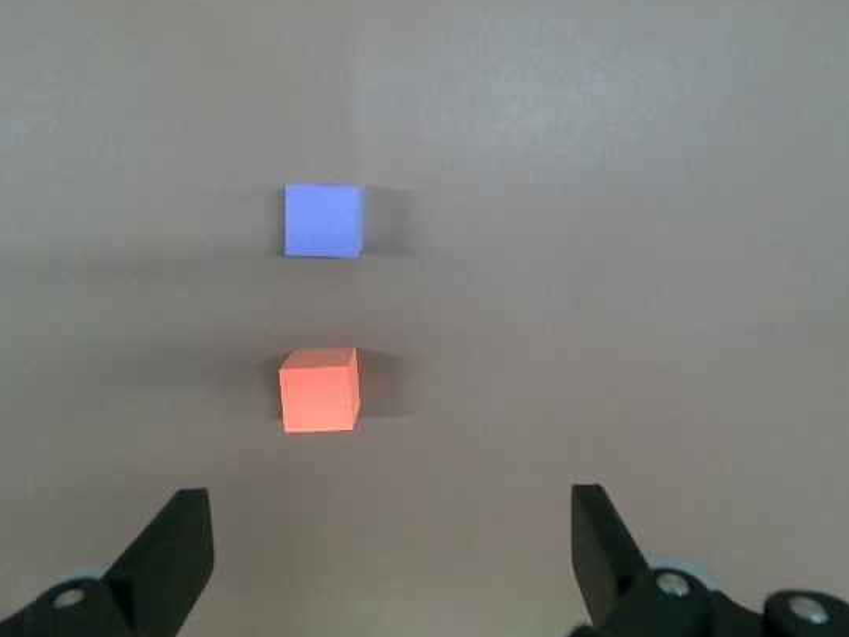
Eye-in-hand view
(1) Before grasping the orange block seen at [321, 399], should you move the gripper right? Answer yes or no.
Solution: no
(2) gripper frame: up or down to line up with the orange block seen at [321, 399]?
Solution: down
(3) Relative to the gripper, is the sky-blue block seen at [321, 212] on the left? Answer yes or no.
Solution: yes
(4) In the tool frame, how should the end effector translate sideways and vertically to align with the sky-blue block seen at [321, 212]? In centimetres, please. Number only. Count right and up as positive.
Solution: -7.8, 7.0
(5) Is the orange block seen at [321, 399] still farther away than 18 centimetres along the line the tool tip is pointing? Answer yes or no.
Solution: yes
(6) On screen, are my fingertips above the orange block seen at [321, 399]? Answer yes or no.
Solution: no
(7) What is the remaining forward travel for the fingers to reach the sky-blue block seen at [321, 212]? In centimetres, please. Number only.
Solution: 35.8
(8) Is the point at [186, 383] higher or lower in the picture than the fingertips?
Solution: higher
